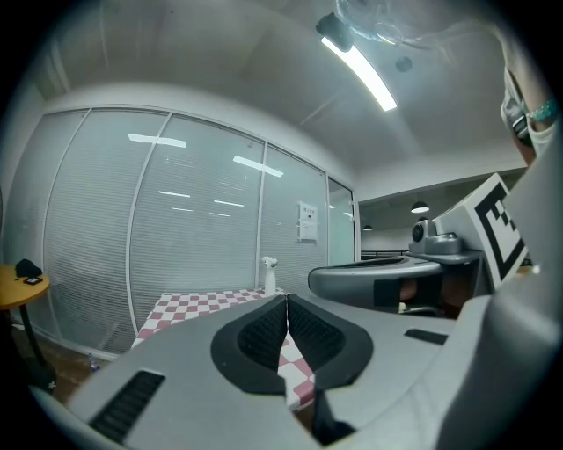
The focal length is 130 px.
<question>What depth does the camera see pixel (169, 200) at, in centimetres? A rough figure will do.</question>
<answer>86cm</answer>
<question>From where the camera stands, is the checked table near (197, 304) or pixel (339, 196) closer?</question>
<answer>the checked table near (197, 304)</answer>
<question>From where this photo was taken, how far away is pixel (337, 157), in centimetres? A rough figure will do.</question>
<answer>228cm</answer>
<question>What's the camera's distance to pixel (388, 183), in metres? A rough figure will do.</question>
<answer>2.00m</answer>
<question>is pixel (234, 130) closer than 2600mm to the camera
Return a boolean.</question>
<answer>true</answer>
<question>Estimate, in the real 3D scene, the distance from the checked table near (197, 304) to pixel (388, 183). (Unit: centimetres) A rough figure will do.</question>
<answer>310cm</answer>
